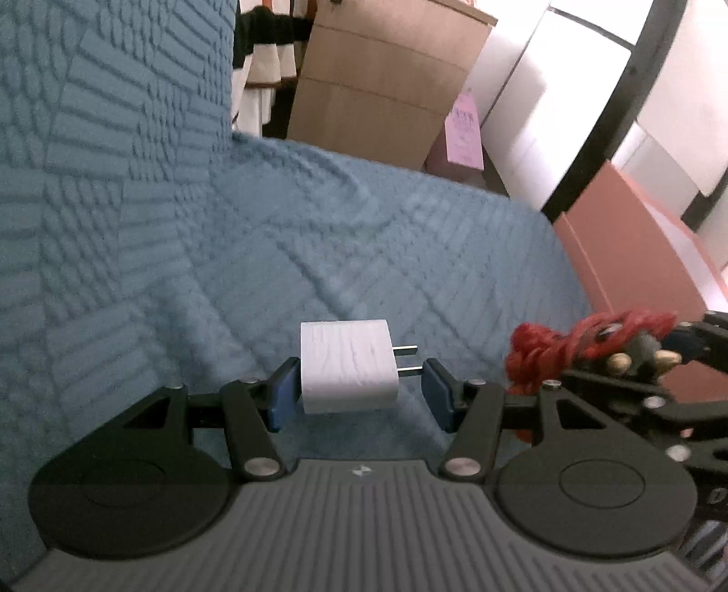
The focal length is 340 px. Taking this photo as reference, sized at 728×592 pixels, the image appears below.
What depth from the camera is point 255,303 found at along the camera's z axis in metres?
0.20

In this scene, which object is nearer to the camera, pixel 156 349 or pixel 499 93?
pixel 156 349

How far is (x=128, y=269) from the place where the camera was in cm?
15.2

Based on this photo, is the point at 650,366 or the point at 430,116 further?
the point at 430,116

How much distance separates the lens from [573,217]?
33.9 centimetres

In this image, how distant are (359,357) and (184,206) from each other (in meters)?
0.17

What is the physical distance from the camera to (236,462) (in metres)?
0.06

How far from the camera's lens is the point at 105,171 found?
0.12 meters

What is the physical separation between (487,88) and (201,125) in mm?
1293

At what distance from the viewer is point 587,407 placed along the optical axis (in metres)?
0.07

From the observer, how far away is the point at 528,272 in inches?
11.58

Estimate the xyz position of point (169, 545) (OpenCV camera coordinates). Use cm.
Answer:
(-3.0, 4.0, 3.4)

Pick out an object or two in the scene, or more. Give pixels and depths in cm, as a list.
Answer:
- white plug adapter (348,367): 14.1 cm
- toy (592,342): 12.3 cm
- blue textured cover (228,228): 23.0 cm

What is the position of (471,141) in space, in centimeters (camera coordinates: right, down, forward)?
(37.3, -50.5, 108.2)

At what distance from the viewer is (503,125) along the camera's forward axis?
1.13 m

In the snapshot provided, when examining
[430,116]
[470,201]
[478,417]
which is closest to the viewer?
[478,417]

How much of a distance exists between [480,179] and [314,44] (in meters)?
0.79

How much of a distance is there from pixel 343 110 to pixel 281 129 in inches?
7.81
